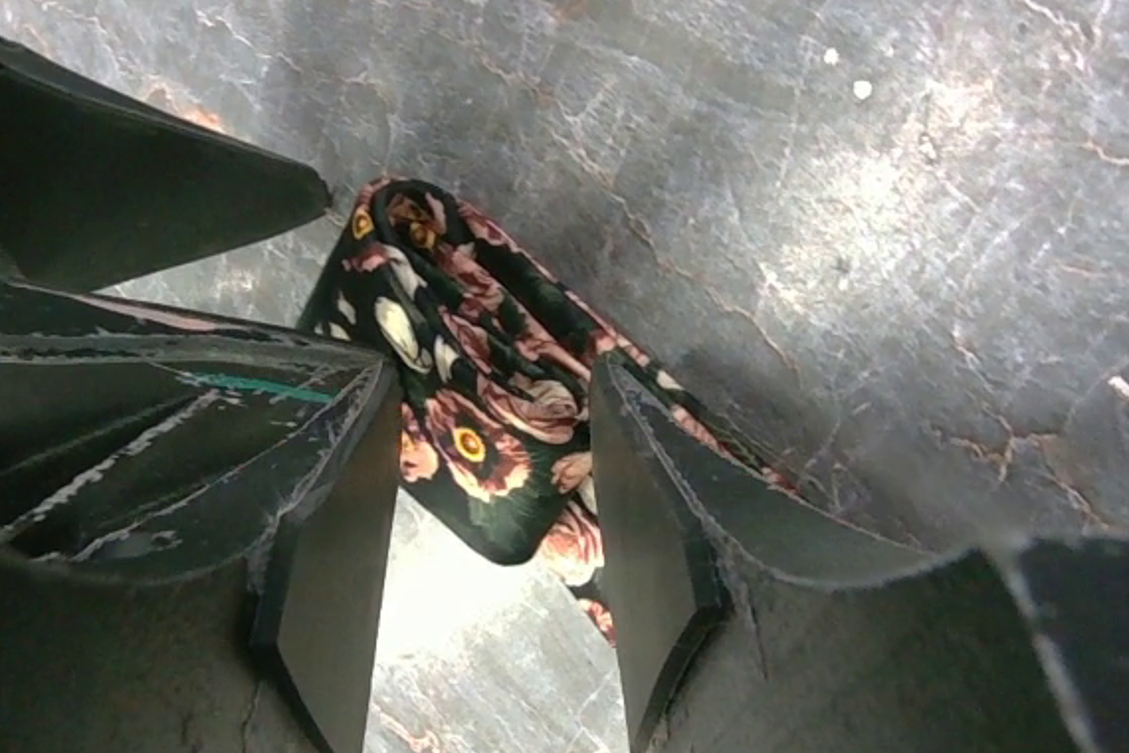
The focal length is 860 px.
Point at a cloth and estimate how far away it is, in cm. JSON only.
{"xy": [434, 292], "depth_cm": 16.2}
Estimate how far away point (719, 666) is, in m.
0.061
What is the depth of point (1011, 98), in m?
0.119
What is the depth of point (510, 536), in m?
0.162
